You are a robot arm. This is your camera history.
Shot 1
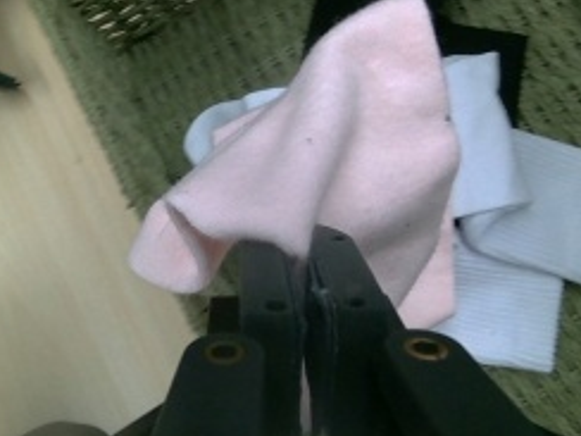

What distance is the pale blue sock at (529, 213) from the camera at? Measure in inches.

roughly 10.8 inches

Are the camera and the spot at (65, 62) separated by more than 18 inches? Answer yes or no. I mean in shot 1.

no

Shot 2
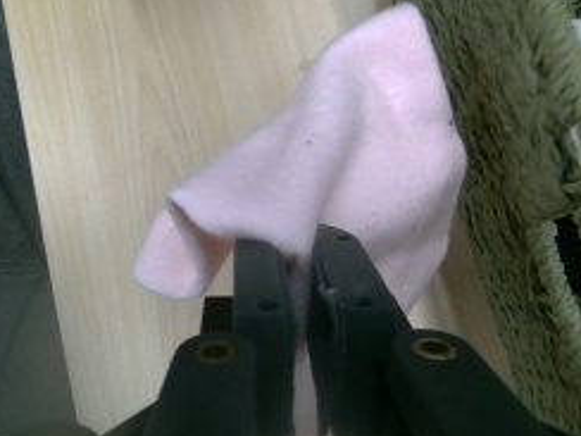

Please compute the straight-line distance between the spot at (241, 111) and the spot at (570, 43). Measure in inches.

roughly 6.3 inches

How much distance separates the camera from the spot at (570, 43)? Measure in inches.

roughly 4.4 inches

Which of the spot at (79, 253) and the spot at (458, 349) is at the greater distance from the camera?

the spot at (79, 253)

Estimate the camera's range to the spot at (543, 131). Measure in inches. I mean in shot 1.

roughly 11.6 inches

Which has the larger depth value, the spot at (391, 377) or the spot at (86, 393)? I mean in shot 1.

the spot at (86, 393)

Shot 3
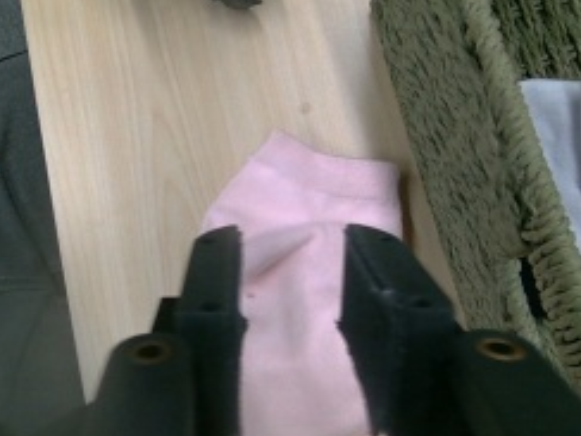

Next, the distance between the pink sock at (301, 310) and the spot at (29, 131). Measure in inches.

roughly 10.1 inches

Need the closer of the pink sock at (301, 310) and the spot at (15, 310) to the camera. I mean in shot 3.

the pink sock at (301, 310)

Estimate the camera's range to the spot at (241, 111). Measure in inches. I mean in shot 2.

roughly 9.8 inches

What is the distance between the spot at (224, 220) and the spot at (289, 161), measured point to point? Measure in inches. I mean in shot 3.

roughly 1.8 inches

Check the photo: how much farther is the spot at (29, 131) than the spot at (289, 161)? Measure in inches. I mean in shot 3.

roughly 4.6 inches

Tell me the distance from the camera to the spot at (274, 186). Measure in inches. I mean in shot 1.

roughly 4.3 inches

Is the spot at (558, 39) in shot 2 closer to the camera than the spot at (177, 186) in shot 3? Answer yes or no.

yes

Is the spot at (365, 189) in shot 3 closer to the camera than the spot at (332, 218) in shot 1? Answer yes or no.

no

